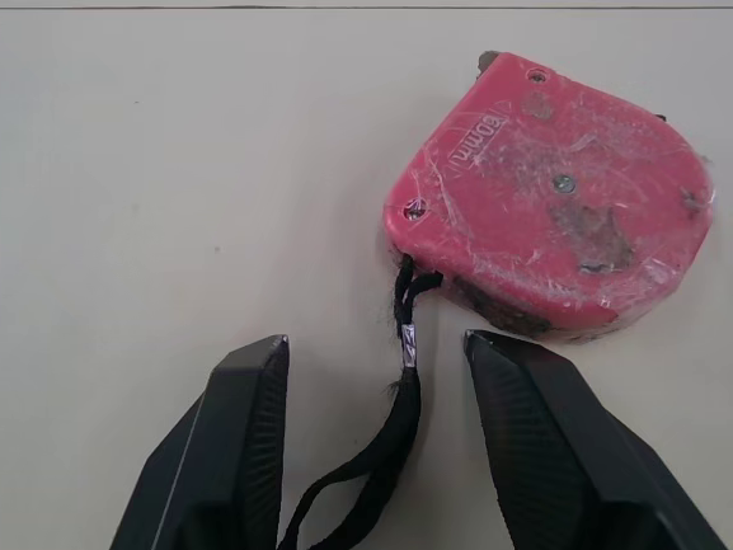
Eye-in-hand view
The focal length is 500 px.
1. How wide should I open the fingers to get around the red tape measure seen at <549, 191>, in cm? A rough figure will do. Number only.
6
